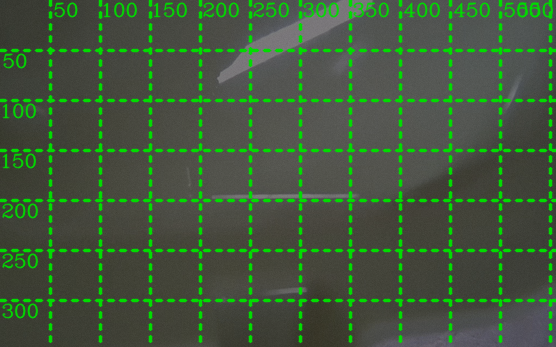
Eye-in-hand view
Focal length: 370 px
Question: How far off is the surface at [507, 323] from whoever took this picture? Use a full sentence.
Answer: The surface at [507, 323] lies at roughly 243 millimeters from the camera.

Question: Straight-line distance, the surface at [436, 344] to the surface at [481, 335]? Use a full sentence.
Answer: The surface at [436, 344] and the surface at [481, 335] are 29 millimeters apart.

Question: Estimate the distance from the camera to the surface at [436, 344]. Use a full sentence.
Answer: The surface at [436, 344] sits 244 millimeters from the camera.

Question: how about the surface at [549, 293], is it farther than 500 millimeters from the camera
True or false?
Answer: False

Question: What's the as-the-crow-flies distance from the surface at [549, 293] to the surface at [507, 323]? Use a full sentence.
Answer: distance from the surface at [549, 293] to the surface at [507, 323] is roughly 30 millimeters

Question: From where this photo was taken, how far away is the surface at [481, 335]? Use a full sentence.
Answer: The z-distance from the camera to the surface at [481, 335] is 244 millimeters.

